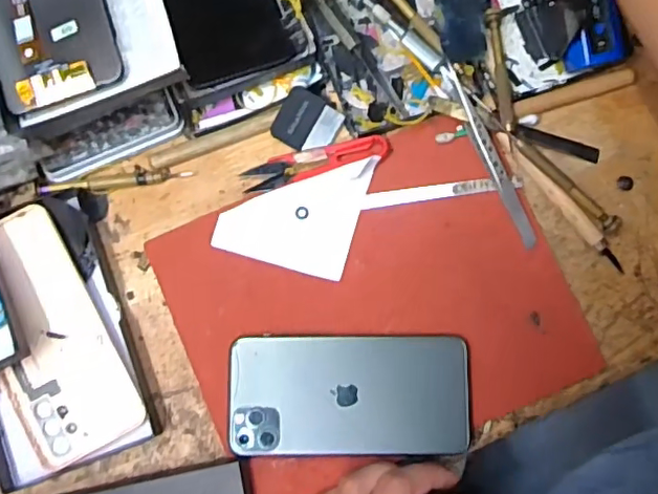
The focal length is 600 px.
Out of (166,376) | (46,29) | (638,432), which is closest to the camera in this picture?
(46,29)

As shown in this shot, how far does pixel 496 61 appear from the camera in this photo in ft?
1.33

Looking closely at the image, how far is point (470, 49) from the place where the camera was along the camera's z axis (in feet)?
1.34

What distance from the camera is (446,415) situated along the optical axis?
36.9 centimetres

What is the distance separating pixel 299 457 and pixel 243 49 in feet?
0.90

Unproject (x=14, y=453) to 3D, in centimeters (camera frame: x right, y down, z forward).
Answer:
(-19.8, 13.0, 38.6)

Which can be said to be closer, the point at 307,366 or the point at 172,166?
the point at 307,366

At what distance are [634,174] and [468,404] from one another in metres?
0.20

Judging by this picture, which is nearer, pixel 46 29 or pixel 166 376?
pixel 46 29

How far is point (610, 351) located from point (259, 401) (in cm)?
23.3

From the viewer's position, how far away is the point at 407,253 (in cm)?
39.9

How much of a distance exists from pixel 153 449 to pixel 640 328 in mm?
330

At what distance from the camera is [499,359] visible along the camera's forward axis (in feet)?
1.26

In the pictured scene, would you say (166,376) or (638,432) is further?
(638,432)

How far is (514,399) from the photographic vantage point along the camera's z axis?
1.249 ft

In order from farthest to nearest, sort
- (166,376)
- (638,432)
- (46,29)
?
(638,432) → (166,376) → (46,29)

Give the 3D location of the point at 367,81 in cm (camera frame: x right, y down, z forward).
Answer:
(2.7, -11.5, 41.9)

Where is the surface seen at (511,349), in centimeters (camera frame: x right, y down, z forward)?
(12.1, 6.8, 38.6)

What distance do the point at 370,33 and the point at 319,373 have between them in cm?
24.1

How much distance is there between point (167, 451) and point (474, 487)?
285 mm

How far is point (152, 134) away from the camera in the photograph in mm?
418

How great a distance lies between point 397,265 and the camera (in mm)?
398

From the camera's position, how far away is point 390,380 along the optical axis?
377mm
